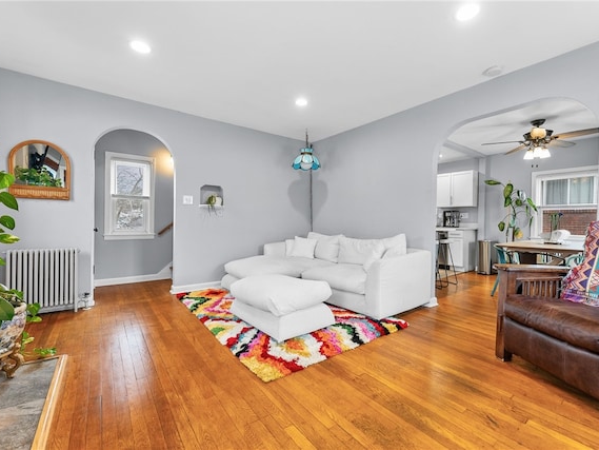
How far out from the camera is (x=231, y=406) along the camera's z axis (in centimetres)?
165

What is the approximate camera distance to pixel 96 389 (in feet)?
5.96

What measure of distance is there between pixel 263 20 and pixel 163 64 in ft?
4.10

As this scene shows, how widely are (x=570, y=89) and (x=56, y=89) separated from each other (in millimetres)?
5215

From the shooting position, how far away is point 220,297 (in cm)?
378

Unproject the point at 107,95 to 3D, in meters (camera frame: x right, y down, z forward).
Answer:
(-2.36, -1.60, 3.55)

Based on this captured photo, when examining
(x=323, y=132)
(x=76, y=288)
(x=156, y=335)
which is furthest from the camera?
(x=323, y=132)

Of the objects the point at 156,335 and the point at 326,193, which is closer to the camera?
the point at 156,335

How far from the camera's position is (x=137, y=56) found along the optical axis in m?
2.71

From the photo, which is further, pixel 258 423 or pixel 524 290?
pixel 524 290

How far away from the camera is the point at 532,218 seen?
5.35 metres

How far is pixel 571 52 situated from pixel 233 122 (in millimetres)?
3998

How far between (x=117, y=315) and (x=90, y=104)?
249 centimetres

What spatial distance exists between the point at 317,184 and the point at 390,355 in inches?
144

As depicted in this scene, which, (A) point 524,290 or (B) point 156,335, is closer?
(A) point 524,290

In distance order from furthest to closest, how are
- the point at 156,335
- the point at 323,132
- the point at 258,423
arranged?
1. the point at 323,132
2. the point at 156,335
3. the point at 258,423

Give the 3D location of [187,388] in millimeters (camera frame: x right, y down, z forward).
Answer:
(-710, 1042, 1829)

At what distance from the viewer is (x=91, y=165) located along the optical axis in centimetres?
343

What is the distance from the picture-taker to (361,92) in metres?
3.40

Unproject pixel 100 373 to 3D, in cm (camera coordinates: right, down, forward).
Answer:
(-138, 103, 200)

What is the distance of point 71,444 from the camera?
4.49 ft

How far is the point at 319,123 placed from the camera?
4.51 meters

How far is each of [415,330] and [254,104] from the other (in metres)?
3.32
